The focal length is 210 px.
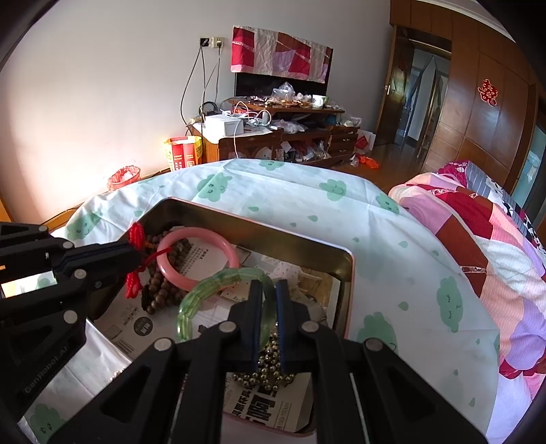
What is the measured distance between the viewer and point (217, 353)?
0.209 feet

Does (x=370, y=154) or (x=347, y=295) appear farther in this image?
(x=370, y=154)

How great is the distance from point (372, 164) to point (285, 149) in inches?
44.46

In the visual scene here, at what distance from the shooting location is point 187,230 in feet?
0.642

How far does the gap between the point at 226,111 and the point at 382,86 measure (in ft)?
7.664

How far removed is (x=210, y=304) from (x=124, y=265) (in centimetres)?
8.5

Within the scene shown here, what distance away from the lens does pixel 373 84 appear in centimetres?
189.1

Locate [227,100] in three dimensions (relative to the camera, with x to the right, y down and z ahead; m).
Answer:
(-0.278, -0.948, 1.268)

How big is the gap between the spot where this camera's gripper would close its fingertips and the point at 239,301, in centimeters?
5.7

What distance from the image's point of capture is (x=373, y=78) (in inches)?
71.30

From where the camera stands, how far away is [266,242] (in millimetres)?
198

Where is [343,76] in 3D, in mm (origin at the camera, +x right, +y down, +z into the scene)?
(780, -1590, 1587)

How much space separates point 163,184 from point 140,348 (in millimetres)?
233

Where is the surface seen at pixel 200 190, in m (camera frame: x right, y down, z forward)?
(-0.093, -0.059, 0.282)

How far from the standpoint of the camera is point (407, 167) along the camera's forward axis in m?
2.334

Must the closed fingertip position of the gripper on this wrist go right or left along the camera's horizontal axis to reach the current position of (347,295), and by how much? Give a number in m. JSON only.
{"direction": "right", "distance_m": 0.060}

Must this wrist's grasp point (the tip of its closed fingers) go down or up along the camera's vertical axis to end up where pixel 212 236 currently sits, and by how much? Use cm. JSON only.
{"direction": "up", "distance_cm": 3.3}

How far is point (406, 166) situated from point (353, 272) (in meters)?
3.060

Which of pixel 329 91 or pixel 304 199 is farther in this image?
pixel 329 91

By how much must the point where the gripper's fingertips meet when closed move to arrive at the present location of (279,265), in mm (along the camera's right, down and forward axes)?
(11, -5, 75)

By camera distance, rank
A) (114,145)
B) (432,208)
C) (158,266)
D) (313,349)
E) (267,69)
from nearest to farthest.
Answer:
(313,349) → (158,266) → (432,208) → (114,145) → (267,69)

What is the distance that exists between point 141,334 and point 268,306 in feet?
0.385

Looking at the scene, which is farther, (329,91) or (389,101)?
(389,101)

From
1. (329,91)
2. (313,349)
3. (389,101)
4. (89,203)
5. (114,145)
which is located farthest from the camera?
(389,101)

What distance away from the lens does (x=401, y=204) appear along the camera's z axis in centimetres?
49.1

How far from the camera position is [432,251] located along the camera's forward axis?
0.220 metres

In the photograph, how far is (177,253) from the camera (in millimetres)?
193
